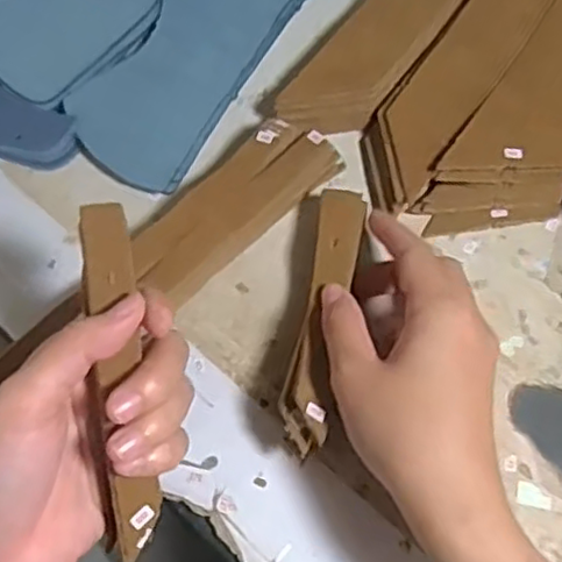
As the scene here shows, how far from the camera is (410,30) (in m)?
0.409

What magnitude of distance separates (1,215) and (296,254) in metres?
0.156

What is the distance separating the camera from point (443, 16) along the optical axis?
16.50 inches

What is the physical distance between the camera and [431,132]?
38.9 cm

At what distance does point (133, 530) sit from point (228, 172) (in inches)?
6.99

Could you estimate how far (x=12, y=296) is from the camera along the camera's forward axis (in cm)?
37.7

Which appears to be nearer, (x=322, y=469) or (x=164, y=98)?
(x=322, y=469)

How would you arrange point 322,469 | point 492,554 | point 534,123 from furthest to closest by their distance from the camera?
point 534,123 > point 322,469 > point 492,554

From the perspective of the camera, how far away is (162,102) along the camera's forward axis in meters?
0.404

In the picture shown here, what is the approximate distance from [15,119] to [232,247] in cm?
14.2

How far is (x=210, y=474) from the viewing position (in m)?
0.348

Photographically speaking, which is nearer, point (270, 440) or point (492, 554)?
point (492, 554)

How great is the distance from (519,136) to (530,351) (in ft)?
0.351

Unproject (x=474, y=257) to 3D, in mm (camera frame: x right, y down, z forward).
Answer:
(97, -12, 390)

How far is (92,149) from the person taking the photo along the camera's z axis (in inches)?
15.64

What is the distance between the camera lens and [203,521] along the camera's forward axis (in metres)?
0.343

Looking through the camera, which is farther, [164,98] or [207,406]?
[164,98]

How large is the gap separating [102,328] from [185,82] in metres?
0.192

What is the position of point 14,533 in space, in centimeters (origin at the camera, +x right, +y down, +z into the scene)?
(-9.1, 8.6, 26.4)

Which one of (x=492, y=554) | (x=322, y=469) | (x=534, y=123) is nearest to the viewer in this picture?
(x=492, y=554)

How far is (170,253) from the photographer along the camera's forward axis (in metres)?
0.365

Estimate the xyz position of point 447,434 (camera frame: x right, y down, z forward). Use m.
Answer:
(0.061, 0.056, 0.287)

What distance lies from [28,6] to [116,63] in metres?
0.067
